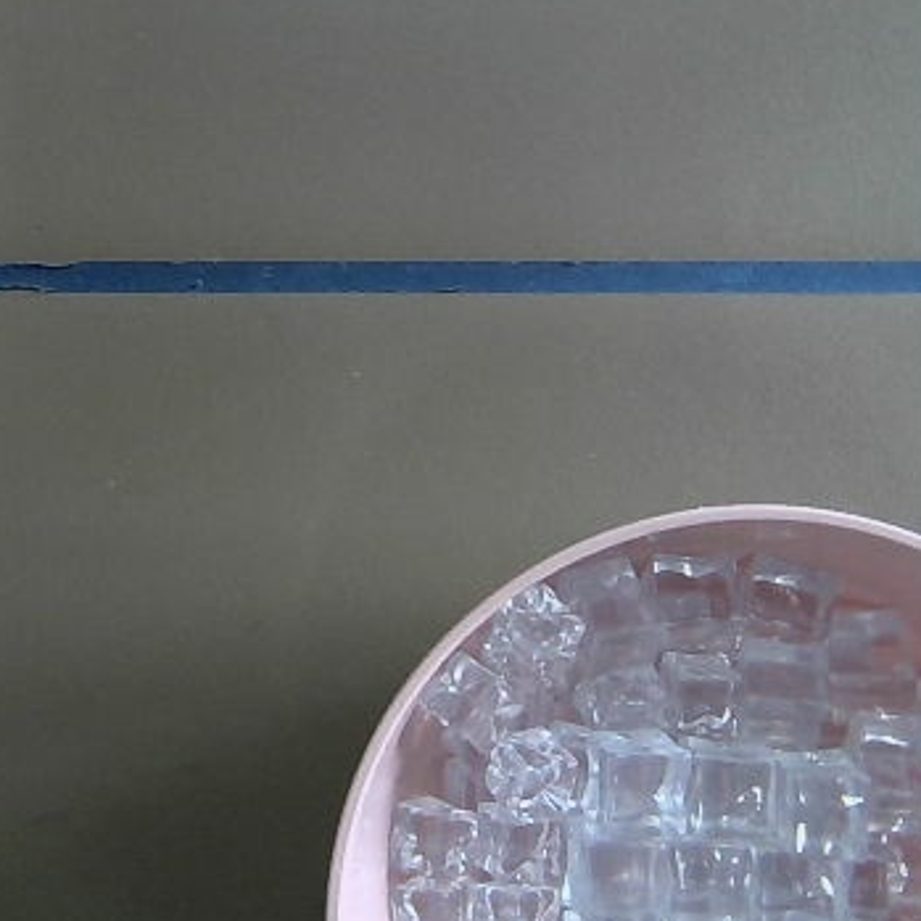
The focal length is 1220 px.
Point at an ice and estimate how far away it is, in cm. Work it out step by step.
Position in the image: (431, 829)
Endpoints: (434, 798), (434, 874)
Size in the image = 874 − 798 = 76 px
Actual size ≈ 2.0 cm
Distance from the camera = focal length × actual size / size in the image = 1220 × 2.0 / 76 = 32.1 cm
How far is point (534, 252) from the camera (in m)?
0.38
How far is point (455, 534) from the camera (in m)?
0.38
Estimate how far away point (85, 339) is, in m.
0.39
